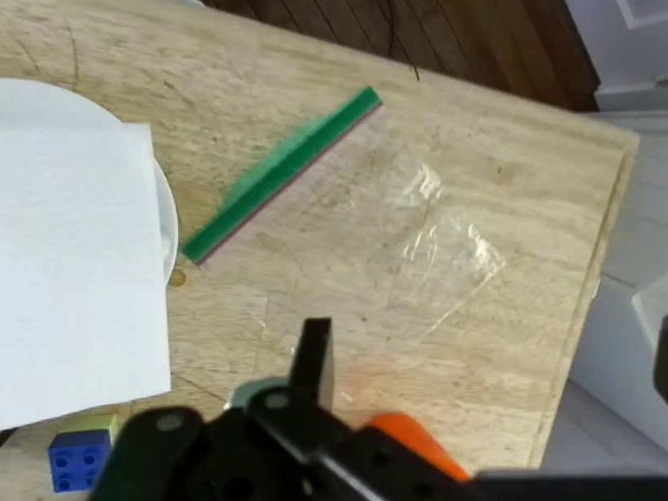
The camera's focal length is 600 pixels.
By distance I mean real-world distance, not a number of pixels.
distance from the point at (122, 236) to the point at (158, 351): 6 cm
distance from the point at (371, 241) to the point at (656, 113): 84 cm
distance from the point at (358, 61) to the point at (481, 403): 28 cm
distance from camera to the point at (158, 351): 32 cm
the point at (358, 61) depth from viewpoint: 40 cm
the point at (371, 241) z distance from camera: 43 cm
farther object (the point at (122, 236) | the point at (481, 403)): The point at (481, 403)
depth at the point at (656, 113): 103 cm
